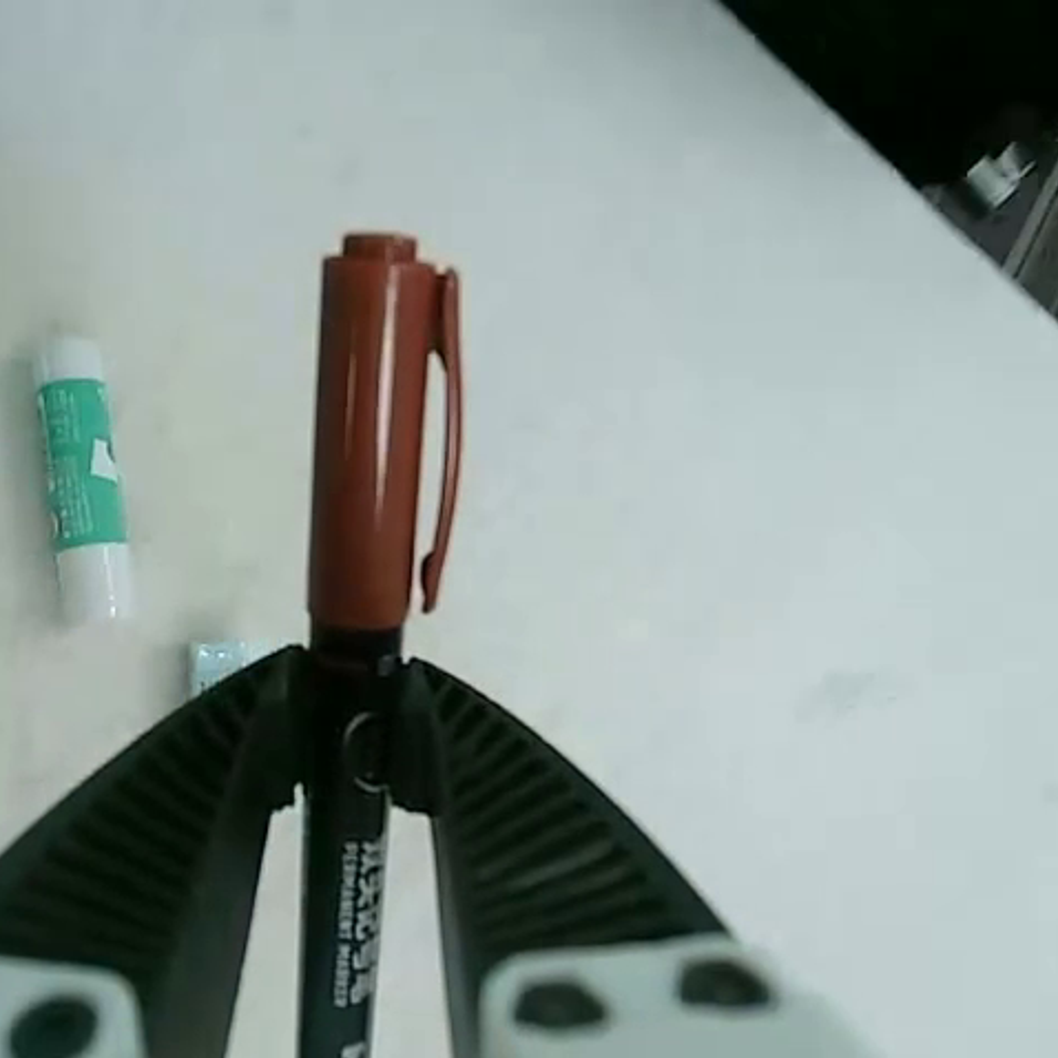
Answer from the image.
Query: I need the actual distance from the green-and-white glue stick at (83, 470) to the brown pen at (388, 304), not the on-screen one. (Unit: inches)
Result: around 7.2 inches
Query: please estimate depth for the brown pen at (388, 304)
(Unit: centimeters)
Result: around 11.8 centimeters
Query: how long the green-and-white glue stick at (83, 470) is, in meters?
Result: around 0.083 meters
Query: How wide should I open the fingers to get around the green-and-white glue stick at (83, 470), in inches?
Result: around 0.7 inches
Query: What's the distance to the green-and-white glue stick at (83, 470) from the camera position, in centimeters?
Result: around 28.1 centimeters
